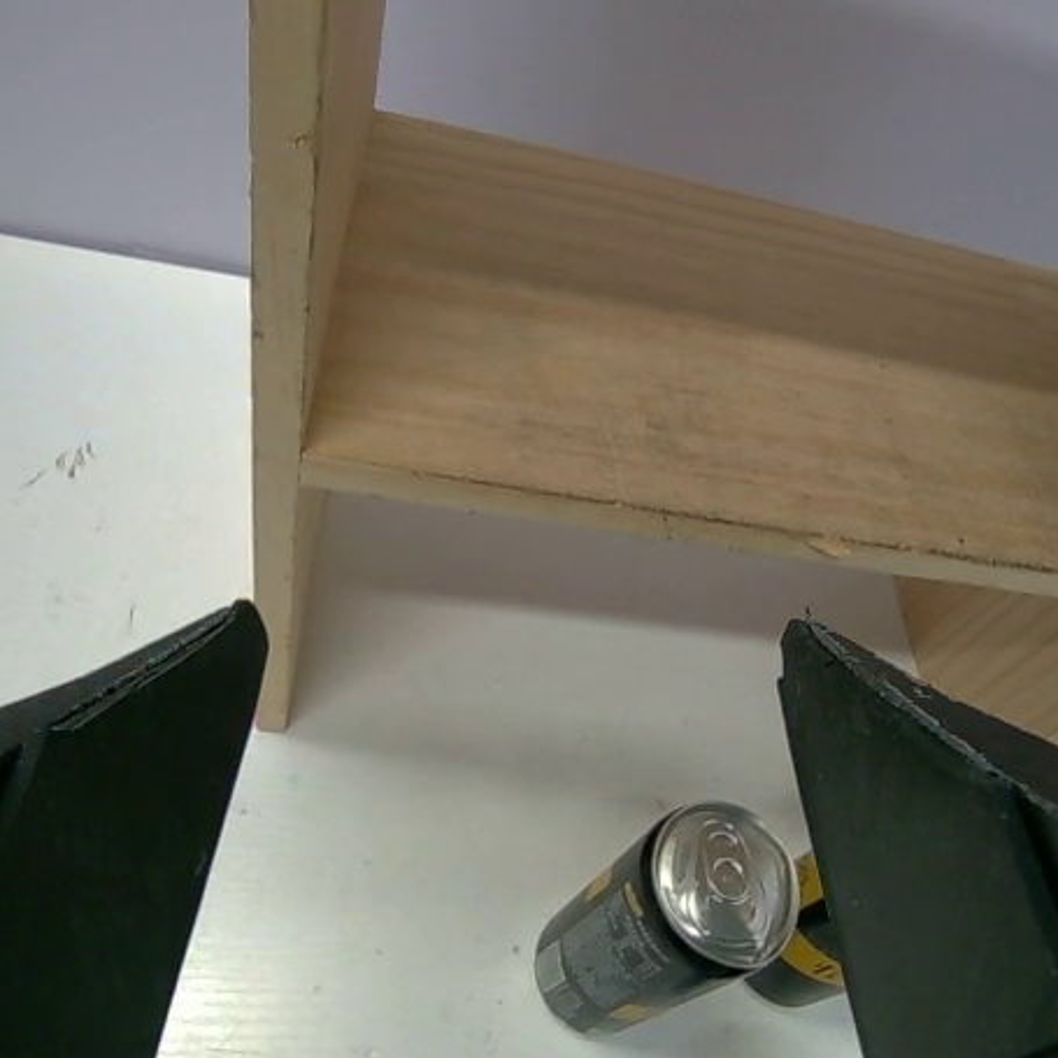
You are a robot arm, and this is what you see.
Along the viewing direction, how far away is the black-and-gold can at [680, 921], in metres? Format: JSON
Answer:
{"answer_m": 0.294}
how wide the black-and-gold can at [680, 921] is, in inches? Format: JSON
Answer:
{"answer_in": 2.0}
